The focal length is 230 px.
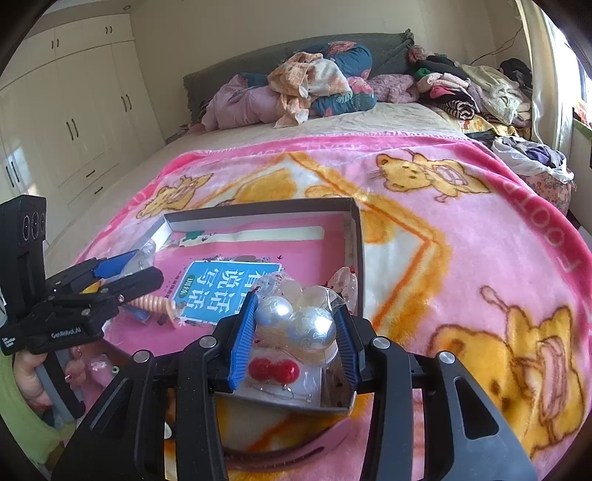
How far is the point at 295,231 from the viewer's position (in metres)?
0.286

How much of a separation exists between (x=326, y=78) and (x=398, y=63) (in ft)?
3.193

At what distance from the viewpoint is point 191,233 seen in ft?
1.106

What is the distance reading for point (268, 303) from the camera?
0.106 metres

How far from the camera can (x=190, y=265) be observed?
27.0cm

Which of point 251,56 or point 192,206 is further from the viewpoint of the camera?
point 251,56

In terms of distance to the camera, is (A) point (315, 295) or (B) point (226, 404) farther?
(B) point (226, 404)

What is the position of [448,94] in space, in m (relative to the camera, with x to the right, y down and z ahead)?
(0.935, -0.893, 0.910)

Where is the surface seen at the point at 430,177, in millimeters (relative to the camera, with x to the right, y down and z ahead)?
(241, -115, 336)

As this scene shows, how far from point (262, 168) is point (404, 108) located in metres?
0.954

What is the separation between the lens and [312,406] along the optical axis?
10.4cm

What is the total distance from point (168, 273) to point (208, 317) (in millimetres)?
110

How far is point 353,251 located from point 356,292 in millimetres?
92

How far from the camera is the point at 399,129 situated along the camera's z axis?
0.640 m

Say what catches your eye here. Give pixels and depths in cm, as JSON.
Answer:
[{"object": "pink cartoon-bear blanket", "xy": [462, 259], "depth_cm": 19.4}, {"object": "blue booklet", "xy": [225, 292], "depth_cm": 22.5}]

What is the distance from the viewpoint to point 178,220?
33.6 centimetres

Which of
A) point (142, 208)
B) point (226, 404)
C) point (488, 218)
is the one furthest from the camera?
point (142, 208)

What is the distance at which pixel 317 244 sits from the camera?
26.2cm
